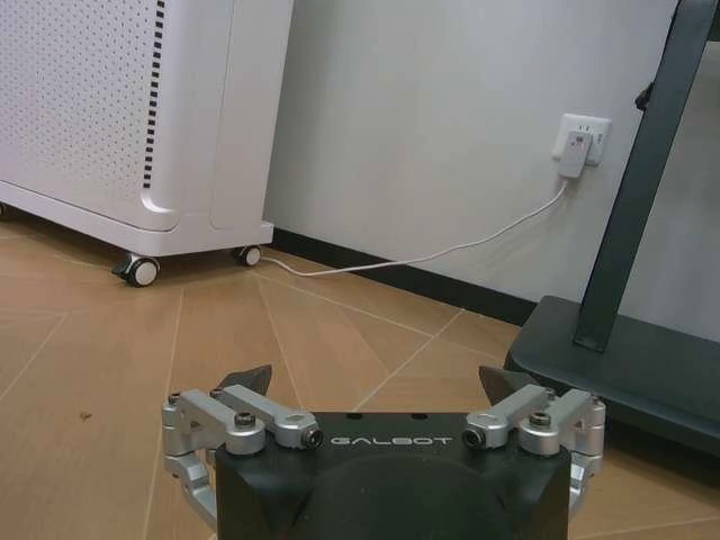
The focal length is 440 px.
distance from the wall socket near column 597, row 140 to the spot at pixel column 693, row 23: 27.2 cm
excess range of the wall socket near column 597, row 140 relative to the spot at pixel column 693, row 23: 26.2 cm
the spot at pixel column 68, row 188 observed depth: 76.7 cm
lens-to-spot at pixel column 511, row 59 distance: 86.1 cm
